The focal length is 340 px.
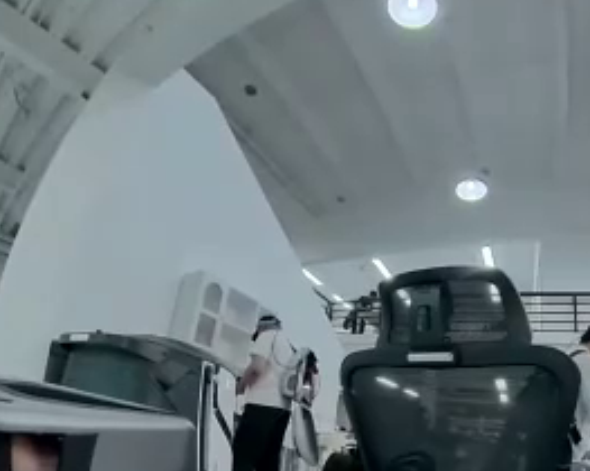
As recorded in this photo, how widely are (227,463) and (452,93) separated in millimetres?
5781

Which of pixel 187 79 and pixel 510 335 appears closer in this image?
pixel 510 335

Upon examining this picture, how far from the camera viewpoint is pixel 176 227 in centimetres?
284.8

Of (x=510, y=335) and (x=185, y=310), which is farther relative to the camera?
(x=185, y=310)

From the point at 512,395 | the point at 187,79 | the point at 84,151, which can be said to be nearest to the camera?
the point at 512,395

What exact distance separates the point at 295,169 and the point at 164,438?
7.330 metres

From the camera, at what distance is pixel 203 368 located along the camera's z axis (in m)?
1.276

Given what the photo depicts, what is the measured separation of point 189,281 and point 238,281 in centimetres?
61.8

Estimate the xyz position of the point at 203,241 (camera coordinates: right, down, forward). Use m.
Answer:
(-0.797, 0.027, 3.085)

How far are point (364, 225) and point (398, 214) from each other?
76.3 cm

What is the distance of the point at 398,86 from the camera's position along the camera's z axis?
17.829 feet

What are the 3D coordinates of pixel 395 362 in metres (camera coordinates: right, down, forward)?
(0.202, 0.248, 0.631)

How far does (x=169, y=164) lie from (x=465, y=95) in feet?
14.778

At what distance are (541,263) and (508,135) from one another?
231.1 cm

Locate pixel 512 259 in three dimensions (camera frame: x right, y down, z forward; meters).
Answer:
(3.990, 0.186, 5.658)

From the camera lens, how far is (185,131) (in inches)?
120.47

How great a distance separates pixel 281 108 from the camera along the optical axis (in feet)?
20.272

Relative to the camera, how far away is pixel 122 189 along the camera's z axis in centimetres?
221.0

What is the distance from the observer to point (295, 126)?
645.4cm

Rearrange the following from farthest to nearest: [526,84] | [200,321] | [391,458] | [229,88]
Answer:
[229,88] → [526,84] → [200,321] → [391,458]

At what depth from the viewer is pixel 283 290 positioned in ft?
12.600

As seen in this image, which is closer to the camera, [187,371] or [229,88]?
[187,371]

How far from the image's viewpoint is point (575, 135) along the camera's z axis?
4.680 m
